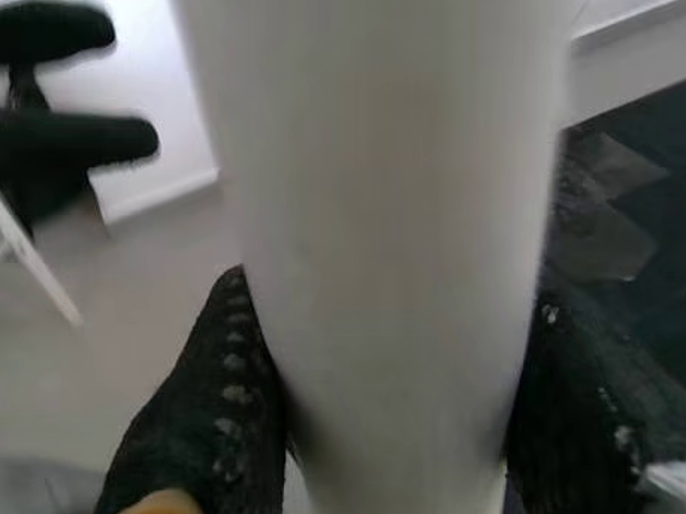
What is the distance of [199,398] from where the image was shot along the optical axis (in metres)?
0.062

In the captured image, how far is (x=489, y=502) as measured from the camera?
0.287 ft

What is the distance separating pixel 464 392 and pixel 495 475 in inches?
0.93

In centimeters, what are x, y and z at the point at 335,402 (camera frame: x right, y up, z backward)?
(-0.1, -1.6, -6.8)

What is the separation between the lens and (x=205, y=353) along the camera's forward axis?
0.220ft

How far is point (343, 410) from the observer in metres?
0.069

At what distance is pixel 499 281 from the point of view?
0.060 m

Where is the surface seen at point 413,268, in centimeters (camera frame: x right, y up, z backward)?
(0.6, -0.1, -5.6)

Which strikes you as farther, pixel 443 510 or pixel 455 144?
pixel 443 510

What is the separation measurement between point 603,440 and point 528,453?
16 mm

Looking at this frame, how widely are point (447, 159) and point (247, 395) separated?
32 millimetres

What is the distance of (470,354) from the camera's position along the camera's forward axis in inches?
2.49

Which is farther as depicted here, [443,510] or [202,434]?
[443,510]

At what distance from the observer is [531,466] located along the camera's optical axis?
72 mm

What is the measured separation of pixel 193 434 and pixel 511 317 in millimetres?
34

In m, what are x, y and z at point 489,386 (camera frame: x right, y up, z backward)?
(0.016, -0.014, -0.068)

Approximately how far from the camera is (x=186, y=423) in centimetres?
6.0

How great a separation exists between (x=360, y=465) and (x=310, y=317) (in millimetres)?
25

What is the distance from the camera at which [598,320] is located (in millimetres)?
72
